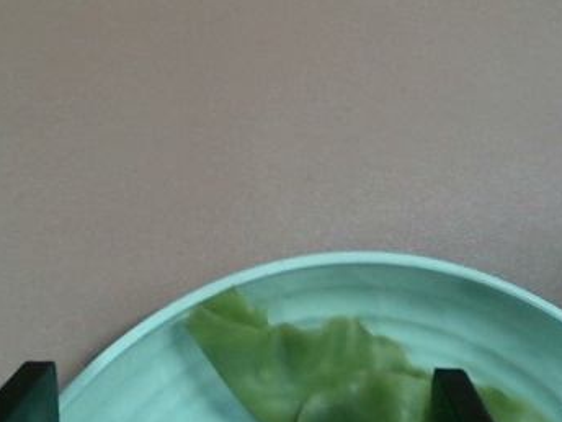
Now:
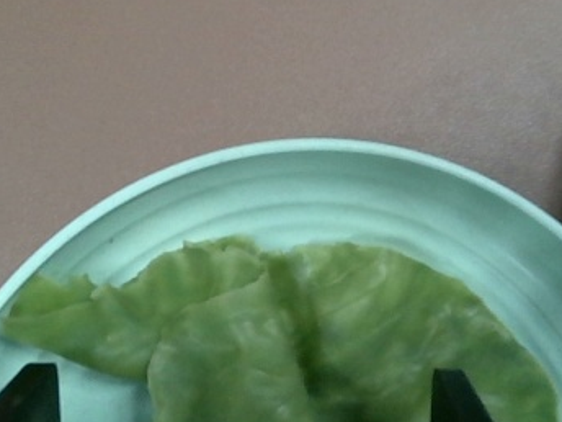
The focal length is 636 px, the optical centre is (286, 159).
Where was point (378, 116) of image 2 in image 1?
[456, 218]
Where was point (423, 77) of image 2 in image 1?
[498, 191]
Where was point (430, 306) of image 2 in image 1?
[510, 398]
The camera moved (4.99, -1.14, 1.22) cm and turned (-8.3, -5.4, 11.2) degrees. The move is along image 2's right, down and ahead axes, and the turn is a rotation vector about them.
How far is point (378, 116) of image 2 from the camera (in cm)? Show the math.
In image 1: (456, 218)
Lens distortion: small
Without the rotation = (456, 218) rotated by (8.3, 5.4, -11.2) degrees = (521, 85)
Disparity in x = 521 - 378 = 143 px
Pixels from centre = 521 - 286 = 235 px
Depth = (focal length * move right - pixels from centre * move ahead) / disparity = (636 * 4.99 - 235 * 1.22) / 143 = (3173.64 - 286.7) / 143 = 2886.94 / 143 = 20.2 cm
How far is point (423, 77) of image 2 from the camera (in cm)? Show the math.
In image 1: (498, 191)
Lens distortion: small
Without the rotation = (498, 191) rotated by (8.3, 5.4, -11.2) degrees = (562, 49)
Disparity in x = 562 - 423 = 139 px
Pixels from centre = 562 - 286 = 276 px
Depth = (focal length * move right - pixels from centre * move ahead) / disparity = (636 * 4.99 - 276 * 1.22) / 139 = (3173.64 - 336.72) / 139 = 2836.92 / 139 = 20.4 cm
